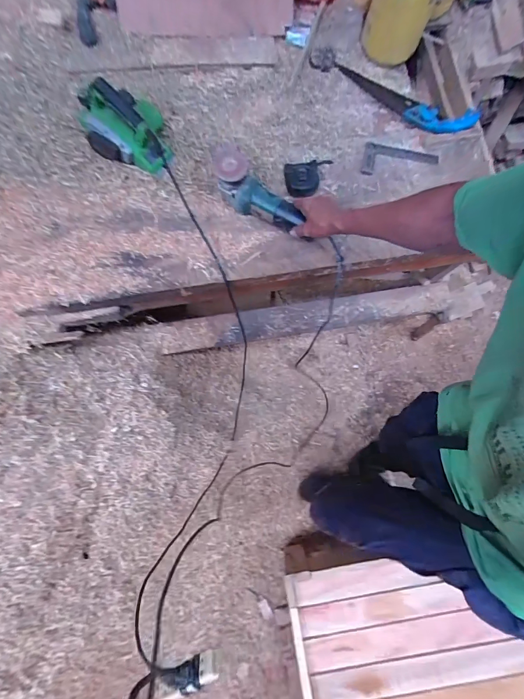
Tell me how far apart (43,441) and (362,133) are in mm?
1158

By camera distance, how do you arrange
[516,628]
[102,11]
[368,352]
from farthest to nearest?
1. [368,352]
2. [102,11]
3. [516,628]

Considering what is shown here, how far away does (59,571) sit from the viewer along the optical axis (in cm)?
95.8

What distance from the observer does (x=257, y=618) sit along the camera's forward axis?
4.052 ft

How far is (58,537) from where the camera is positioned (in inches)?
35.37

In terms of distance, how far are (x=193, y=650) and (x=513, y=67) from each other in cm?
219.3

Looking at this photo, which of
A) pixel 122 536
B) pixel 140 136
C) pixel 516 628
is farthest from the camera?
pixel 122 536

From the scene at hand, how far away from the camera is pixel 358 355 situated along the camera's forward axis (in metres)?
1.487

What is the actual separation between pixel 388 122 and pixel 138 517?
1.383 meters

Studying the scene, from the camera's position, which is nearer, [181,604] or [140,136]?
[140,136]

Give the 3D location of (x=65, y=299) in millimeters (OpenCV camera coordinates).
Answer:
(-450, -115, 766)

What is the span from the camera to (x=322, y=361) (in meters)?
1.499

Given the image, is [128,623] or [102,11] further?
[128,623]

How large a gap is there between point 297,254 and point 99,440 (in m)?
0.744

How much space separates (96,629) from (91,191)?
50.45 inches

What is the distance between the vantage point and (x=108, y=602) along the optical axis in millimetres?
1046

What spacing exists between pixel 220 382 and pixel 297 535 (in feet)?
2.191

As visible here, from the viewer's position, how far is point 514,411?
0.381 meters

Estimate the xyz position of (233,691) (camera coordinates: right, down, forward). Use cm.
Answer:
(-9.8, 118.4, 116.2)

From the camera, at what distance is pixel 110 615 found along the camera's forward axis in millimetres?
1058

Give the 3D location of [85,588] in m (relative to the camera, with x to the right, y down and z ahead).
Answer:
(-0.525, 0.710, 0.995)

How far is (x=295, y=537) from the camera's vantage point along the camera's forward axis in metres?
1.303

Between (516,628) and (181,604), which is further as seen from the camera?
(181,604)
